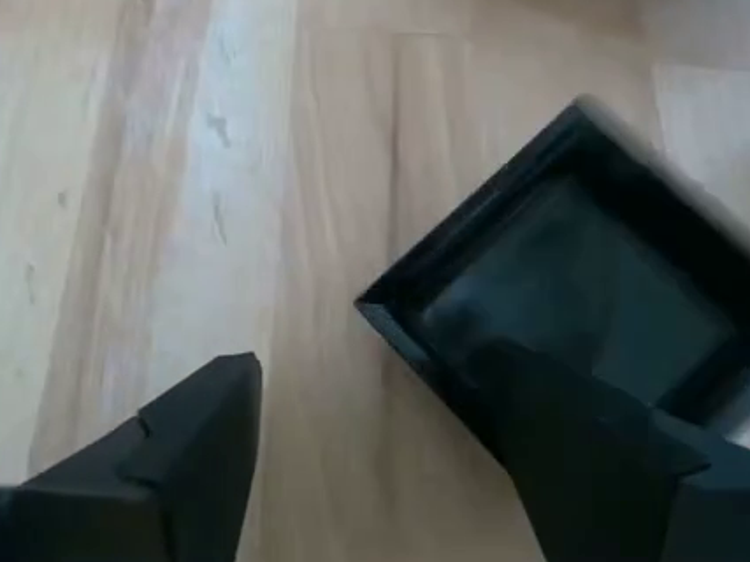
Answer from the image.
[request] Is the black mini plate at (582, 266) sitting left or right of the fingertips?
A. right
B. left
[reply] A
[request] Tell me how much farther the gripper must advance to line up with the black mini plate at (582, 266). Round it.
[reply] 0.01 meters
